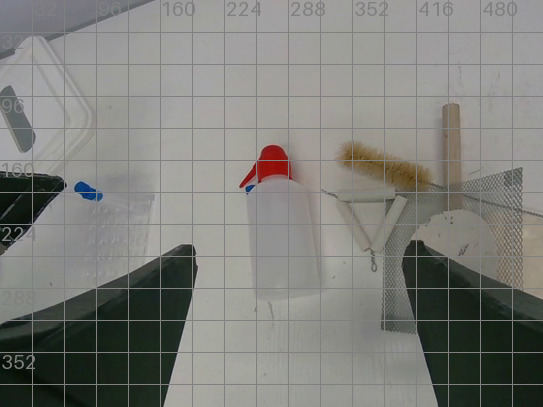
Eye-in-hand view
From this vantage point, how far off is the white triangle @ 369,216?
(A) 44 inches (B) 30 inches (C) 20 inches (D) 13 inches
(D)
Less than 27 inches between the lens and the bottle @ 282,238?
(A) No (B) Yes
(B)
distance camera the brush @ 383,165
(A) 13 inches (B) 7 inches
(A)
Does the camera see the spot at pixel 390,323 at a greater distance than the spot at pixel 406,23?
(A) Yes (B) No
(B)
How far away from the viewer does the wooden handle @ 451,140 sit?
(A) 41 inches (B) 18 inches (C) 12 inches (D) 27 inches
(C)
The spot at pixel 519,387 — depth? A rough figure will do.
3 inches
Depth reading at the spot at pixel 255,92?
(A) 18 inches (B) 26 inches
(A)
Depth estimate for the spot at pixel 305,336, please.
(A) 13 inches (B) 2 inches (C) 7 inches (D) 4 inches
(A)
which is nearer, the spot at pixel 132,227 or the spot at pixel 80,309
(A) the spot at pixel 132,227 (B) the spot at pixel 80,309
(B)
